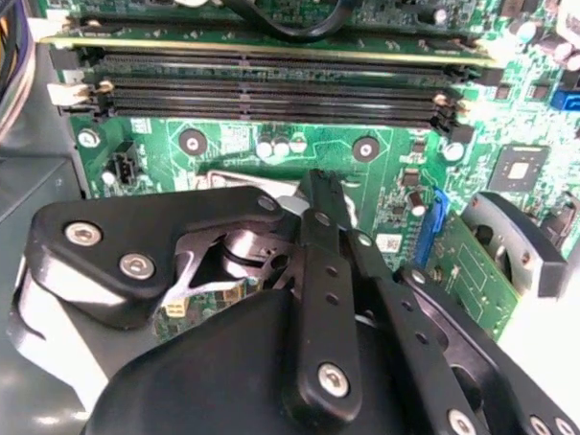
**Question:** Say how far the spot at (418, 148) is from the spot at (16, 131). [millimeters] Roughly is fine.
**Answer:** 179mm.

**Question:** Check if the spot at (574, 221) is closer to camera than the spot at (429, 20).
**Answer:** No.

**Question:** Check if the spot at (217, 71) is closer to camera than the spot at (216, 381).
**Answer:** No.

**Question:** Please tell me the depth of the spot at (16, 131) as seen from the camera. [millimeters] Roughly is fine.
**Answer:** 168mm.

**Question:** How distant is the spot at (217, 71) from the spot at (216, 381), in millimeters? Roughly is fine.
**Answer:** 119mm.

**Question:** Estimate depth: the spot at (418, 148). [millimeters] Roughly is fine.
**Answer:** 167mm.

